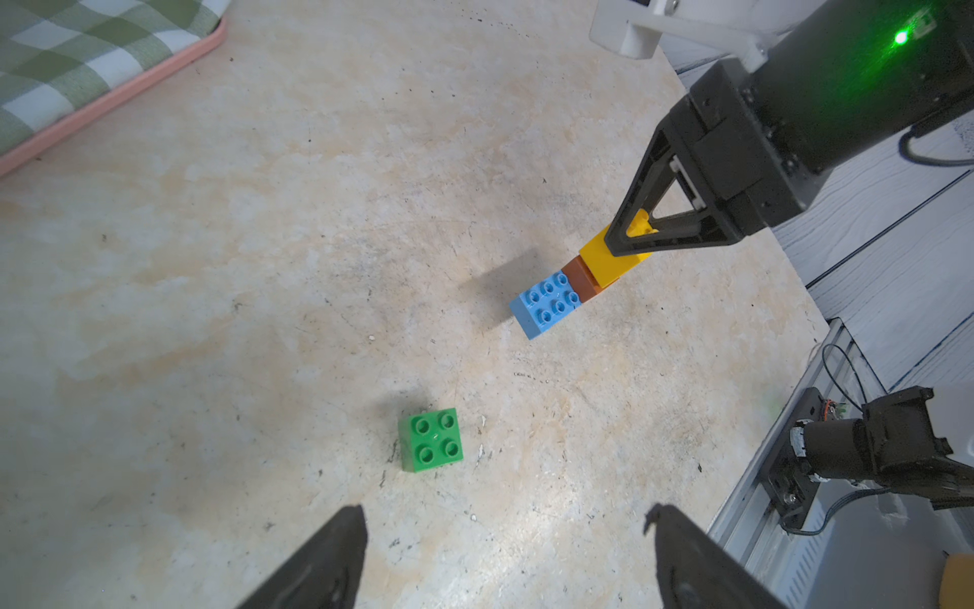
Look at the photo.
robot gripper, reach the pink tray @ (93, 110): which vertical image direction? Up
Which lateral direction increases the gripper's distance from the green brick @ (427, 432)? Right
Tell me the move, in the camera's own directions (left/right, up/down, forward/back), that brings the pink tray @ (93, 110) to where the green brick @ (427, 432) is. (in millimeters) Right: 203 mm, then down: 184 mm, then forward: 3 mm
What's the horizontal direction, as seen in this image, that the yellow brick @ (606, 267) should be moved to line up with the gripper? Left
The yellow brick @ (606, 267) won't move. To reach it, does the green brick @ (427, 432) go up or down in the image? Up
